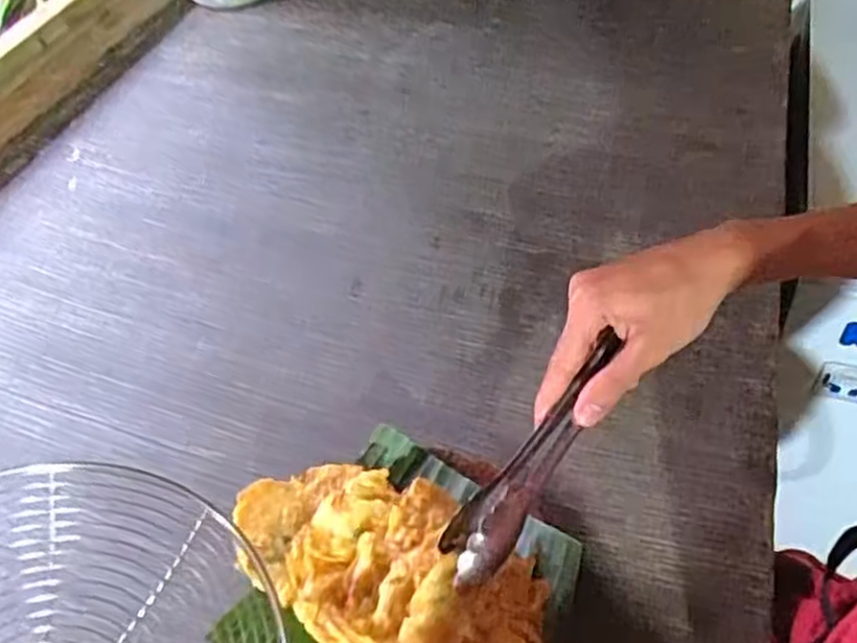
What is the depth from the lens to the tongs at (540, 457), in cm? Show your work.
Opposite edges: (619, 338), (447, 554)
Real size across the view ≈ 16.4 cm
Size in the image = √((619 − 447)² + (554 − 338)²) = 276 px
Focal length ≈ 720 px
Depth = focal length × real size / size in the image = 720 × 16.4 / 276 = 42.8 cm
